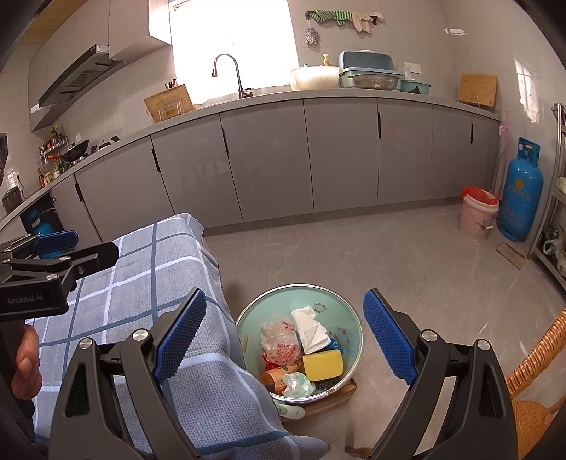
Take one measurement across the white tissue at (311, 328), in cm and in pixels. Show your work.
Physical size ≈ 5.0 cm
Edges: (297, 333), (322, 325)
Size in pixels = √((322 - 297)² + (333 - 325)²) = 26 px
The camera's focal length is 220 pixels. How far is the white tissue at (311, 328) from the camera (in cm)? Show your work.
Distance from the camera = focal length · physical size / size in pixels = 220 · 5.0 / 26 = 42.3 cm
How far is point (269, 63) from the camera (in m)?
1.260
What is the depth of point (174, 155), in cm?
106.0
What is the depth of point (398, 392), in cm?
45.4
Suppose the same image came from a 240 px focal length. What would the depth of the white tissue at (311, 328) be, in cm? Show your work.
Distance from the camera = focal length · physical size / size in pixels = 240 · 5.0 / 26 = 46.2 cm
